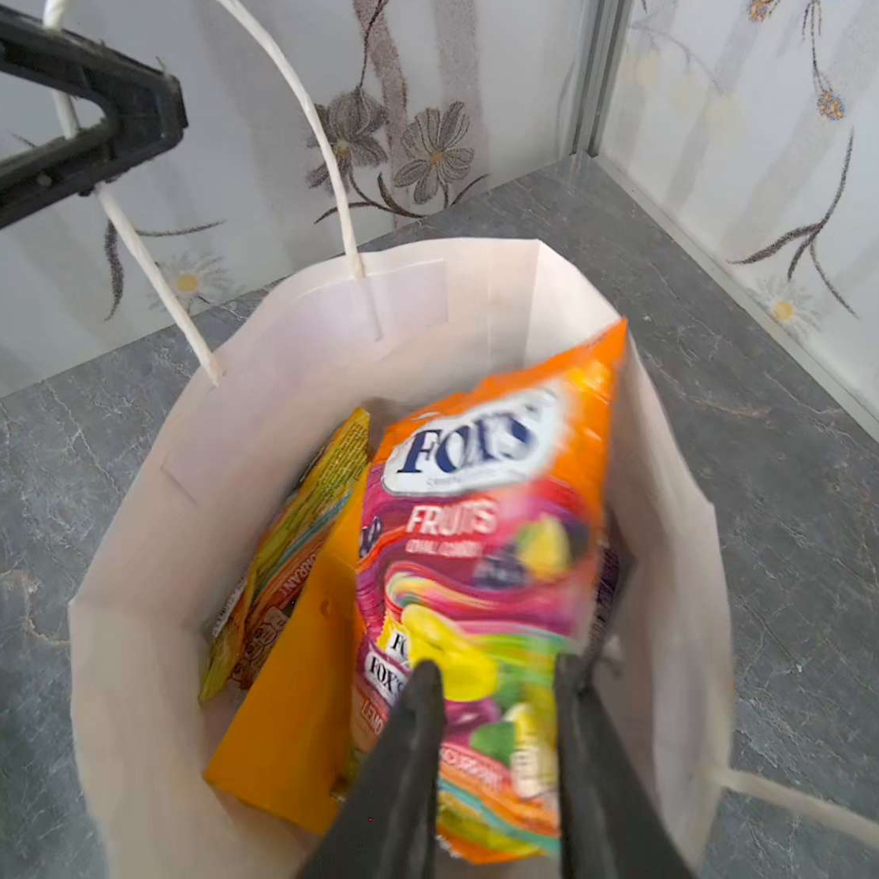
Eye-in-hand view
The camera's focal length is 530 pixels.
Question: Would a small pan to the right move the yellow pack closer to the edge of the picture?
(a) yes (b) no
Answer: (a) yes

Question: When the gripper slides sideways to push the yellow pack, which side of the gripper leads, right or left, from the camera's view?
(a) left (b) right
Answer: (a) left

